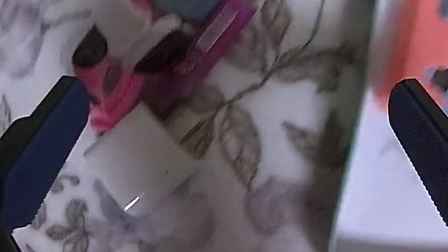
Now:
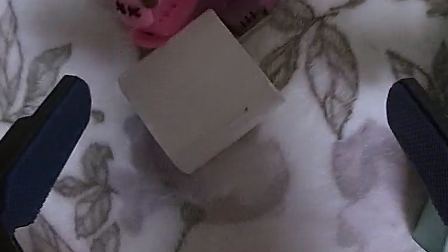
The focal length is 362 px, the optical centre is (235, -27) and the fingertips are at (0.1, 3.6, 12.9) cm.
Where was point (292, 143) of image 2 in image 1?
[213, 194]
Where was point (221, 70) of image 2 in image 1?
[149, 145]
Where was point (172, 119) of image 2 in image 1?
[120, 180]
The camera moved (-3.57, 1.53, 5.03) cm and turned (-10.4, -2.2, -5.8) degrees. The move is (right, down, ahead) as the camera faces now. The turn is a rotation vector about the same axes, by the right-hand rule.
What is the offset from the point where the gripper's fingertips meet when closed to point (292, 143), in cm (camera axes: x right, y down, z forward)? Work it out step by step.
Match in image 1: (213, 194)
Lens distortion: too large to triangulate
Depth by eye ≈ 12.6 cm
Right of the camera ≈ 2.1 cm
Down from the camera ≈ 6.4 cm
From the fingertips = (right, down, depth) - fingertips = (2.1, 6.4, 12.6) - (0.1, 3.6, 12.9) = (2.0, 2.8, -0.3) cm
If I closed now, would that point be between the fingertips? no
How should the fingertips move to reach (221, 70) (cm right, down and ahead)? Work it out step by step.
Match in image 1: (149, 145)
Lens distortion: too large to triangulate
Depth by eye ≈ 11.6 cm
Right of the camera = (x - centre x) · depth / focal length = (221 - 235) · 11.6 / 362 = -0.4 cm
Down from the camera = (y - centre y) · depth / focal length = (70 - (-27)) · 11.6 / 362 = 3.1 cm
From the fingertips = (right, down, depth) - fingertips = (-0.4, 3.1, 11.6) - (0.1, 3.6, 12.9) = (-0.5, -0.5, -1.3) cm
If I closed now, would that point be between the fingertips? yes
